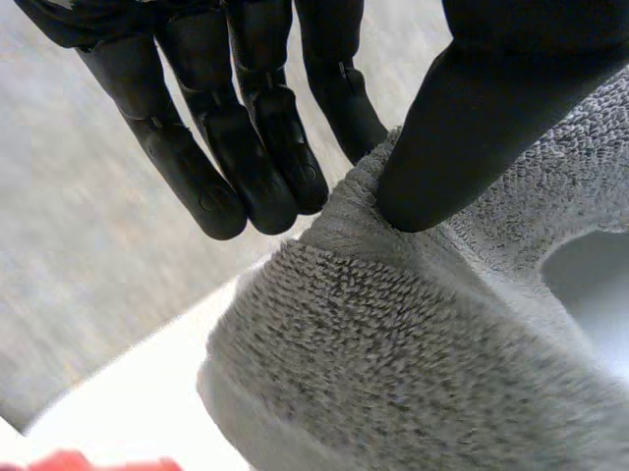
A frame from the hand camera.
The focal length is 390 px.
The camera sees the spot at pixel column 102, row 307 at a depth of 531 mm.
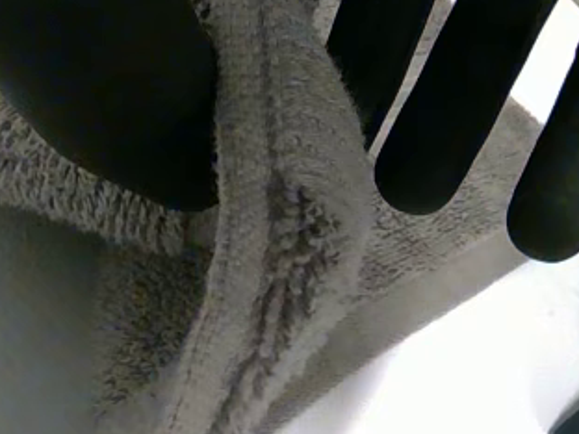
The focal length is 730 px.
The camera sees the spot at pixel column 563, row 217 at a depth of 117 mm.
